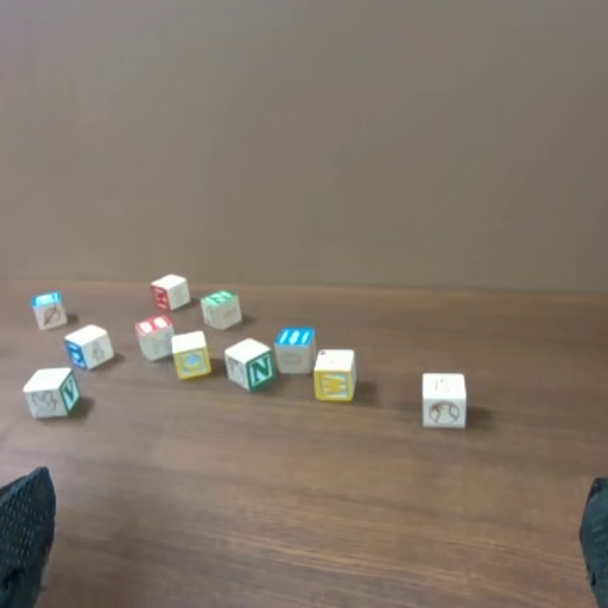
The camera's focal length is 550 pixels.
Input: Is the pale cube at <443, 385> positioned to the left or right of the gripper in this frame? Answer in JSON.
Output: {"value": "right"}
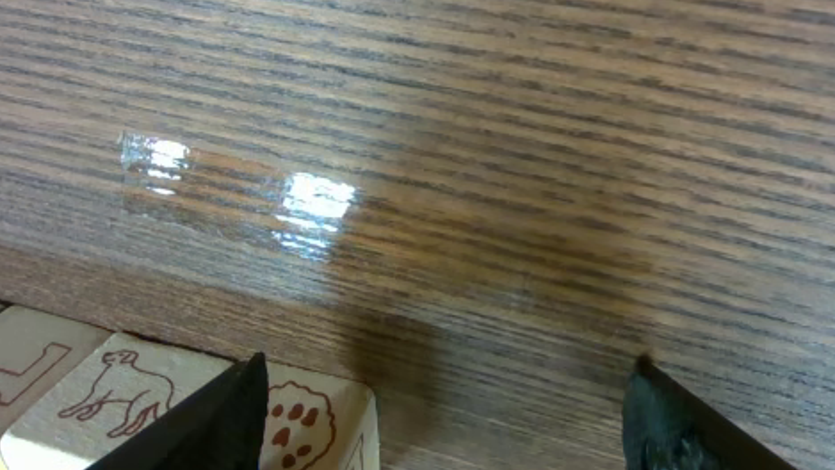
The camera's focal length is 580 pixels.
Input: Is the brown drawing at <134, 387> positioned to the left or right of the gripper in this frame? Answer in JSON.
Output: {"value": "left"}
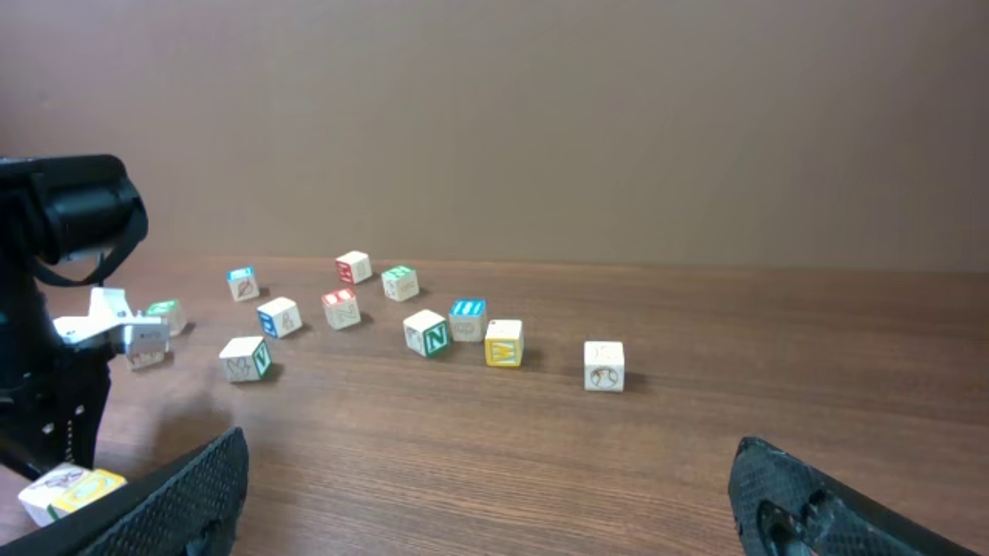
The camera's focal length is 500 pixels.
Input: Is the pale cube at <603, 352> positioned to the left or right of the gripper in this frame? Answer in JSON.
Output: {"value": "right"}
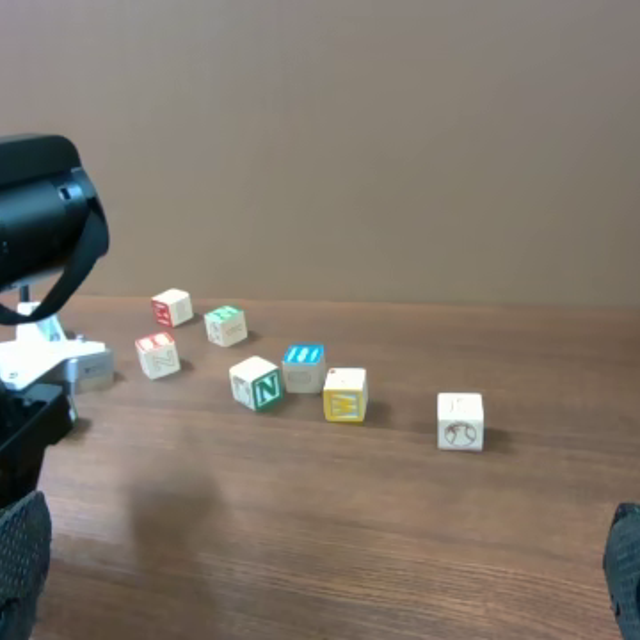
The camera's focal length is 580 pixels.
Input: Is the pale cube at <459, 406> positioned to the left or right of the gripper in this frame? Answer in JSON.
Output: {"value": "right"}
